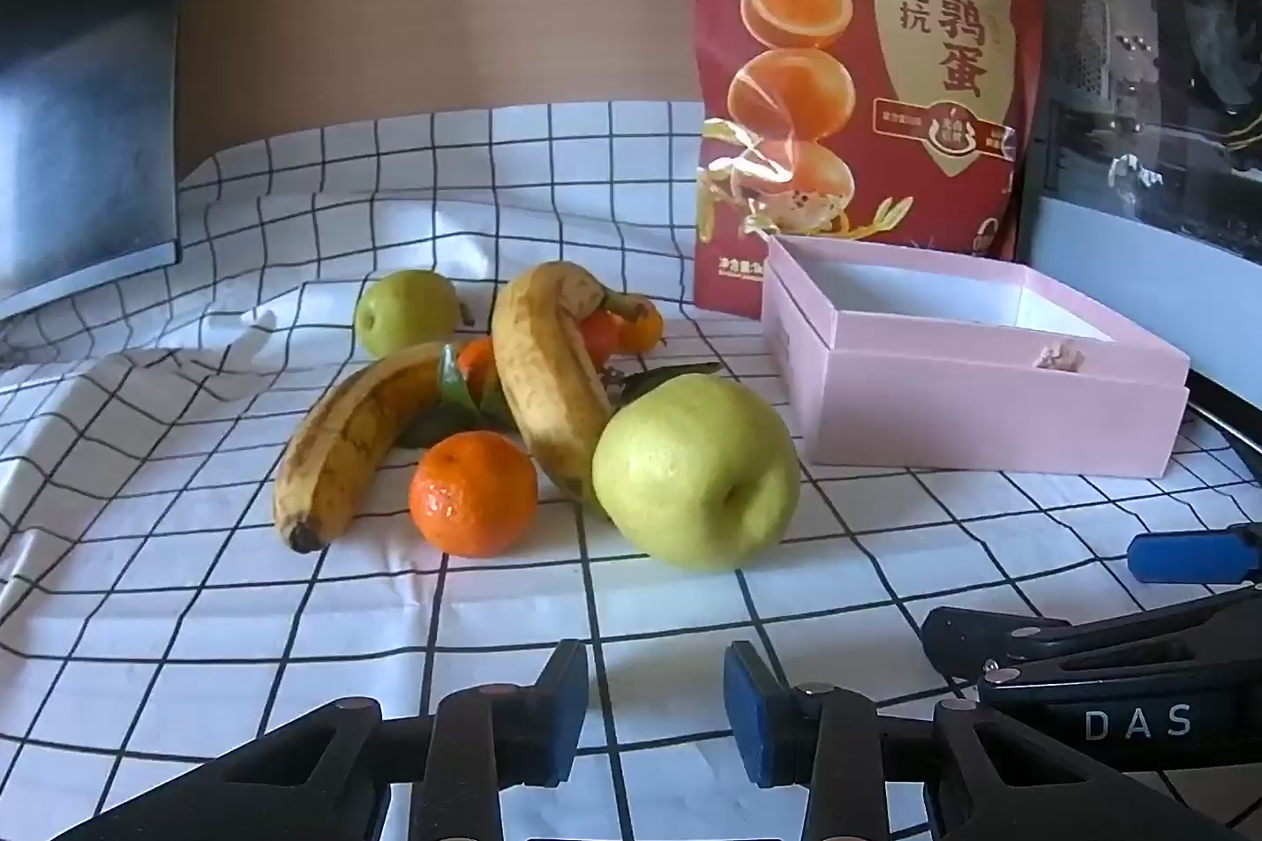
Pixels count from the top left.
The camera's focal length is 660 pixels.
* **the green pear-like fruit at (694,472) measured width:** 5.8 centimeters.
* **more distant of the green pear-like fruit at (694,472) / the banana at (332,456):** The banana.
